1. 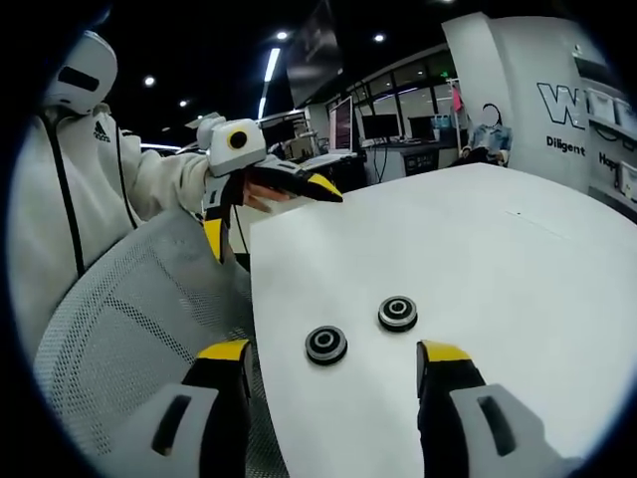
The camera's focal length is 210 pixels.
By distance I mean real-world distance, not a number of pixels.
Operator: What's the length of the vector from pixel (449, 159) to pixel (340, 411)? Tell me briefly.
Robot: 103.1 in or so.
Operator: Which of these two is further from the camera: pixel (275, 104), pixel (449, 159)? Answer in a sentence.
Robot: Pixel (275, 104) sits farther back.
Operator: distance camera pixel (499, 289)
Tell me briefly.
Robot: 8.0 in.
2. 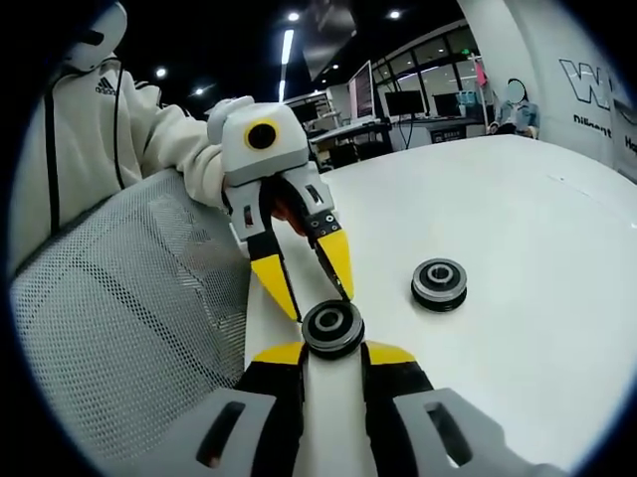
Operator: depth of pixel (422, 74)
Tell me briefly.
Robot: Approximately 112.1 in.
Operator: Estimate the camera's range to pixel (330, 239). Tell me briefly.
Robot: Depth: 5.7 in.
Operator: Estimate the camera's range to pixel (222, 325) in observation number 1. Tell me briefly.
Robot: Somewhere near 9.6 in.
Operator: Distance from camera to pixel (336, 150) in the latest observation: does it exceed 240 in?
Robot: No
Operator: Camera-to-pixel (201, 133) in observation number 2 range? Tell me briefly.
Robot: Looks like 9.7 in.
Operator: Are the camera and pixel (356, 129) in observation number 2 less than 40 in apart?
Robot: Yes
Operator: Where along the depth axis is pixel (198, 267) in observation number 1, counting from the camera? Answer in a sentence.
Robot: Its depth is about 10.7 in.
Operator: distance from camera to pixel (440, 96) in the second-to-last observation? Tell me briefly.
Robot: Maybe 101.2 in.
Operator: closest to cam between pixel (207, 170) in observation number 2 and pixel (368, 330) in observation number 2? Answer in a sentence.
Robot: That's pixel (368, 330) in observation number 2.
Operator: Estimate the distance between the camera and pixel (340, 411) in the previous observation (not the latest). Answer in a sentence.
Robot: That's 5.5 in.
